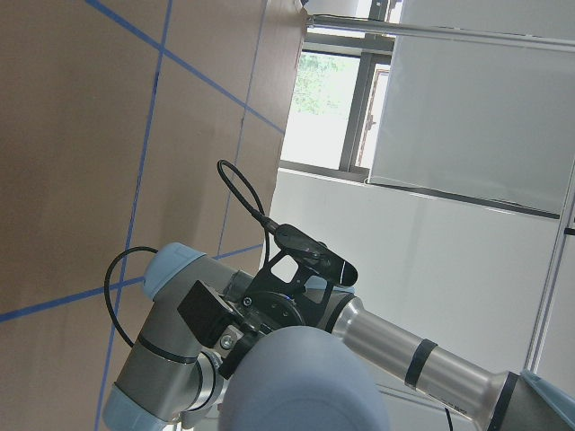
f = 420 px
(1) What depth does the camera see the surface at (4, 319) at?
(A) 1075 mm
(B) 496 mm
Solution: B
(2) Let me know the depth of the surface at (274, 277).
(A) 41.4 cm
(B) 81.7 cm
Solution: A
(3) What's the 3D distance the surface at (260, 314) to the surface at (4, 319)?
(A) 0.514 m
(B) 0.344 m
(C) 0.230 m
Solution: B
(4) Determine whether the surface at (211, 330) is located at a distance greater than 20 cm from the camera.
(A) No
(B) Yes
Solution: B
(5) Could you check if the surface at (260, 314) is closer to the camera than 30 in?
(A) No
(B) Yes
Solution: B
